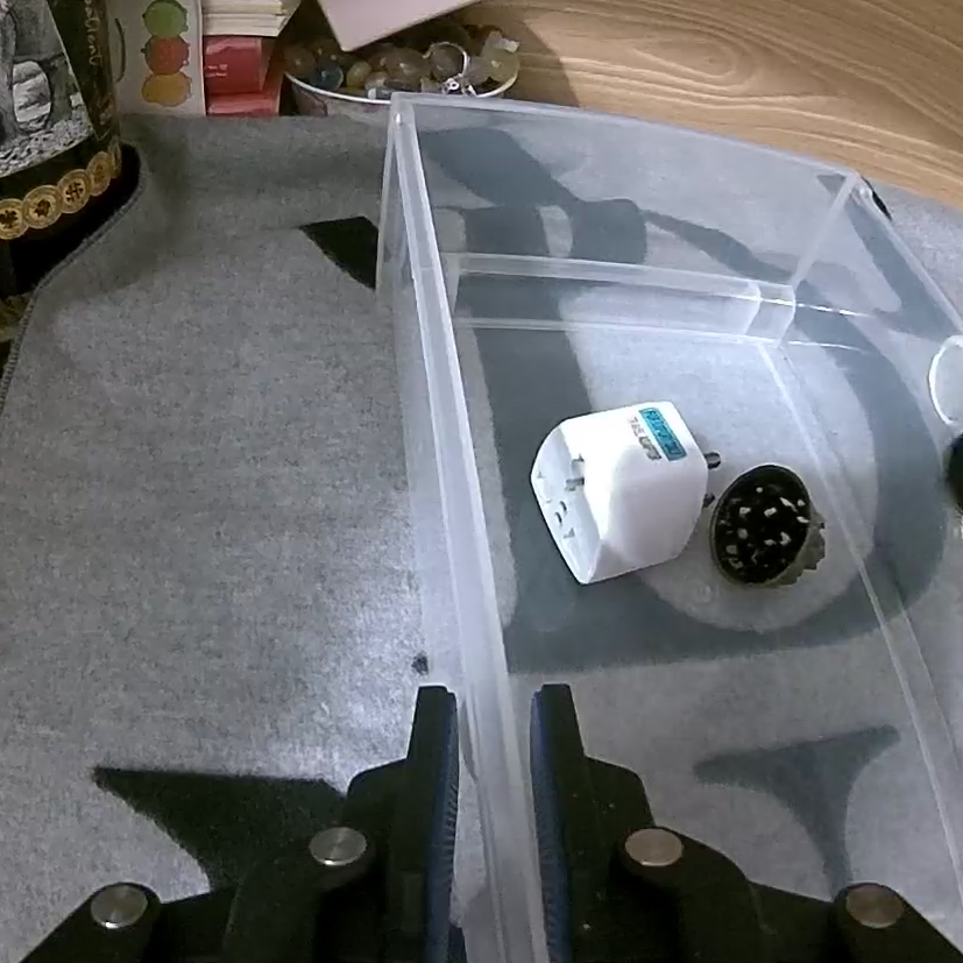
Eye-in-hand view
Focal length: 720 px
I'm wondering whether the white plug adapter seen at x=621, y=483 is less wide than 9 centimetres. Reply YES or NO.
YES

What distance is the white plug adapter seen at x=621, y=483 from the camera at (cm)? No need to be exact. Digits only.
16

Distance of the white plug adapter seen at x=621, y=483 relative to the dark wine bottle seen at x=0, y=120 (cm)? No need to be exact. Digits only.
20

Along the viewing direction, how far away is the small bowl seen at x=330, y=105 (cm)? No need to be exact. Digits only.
25

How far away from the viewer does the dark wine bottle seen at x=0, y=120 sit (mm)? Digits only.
141

